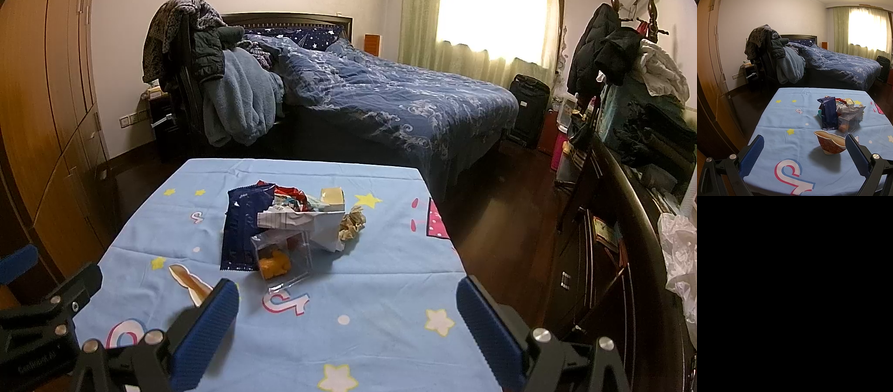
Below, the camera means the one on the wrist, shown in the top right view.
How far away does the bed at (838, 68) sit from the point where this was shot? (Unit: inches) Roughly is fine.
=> The depth is 32in.
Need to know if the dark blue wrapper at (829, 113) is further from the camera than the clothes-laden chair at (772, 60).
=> no
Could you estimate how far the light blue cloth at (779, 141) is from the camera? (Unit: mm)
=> Estimated at 286mm.
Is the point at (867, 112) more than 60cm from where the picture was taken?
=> no
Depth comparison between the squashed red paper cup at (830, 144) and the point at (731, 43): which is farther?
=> The point at (731, 43), I'd say.
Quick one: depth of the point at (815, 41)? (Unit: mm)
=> Around 2814mm.
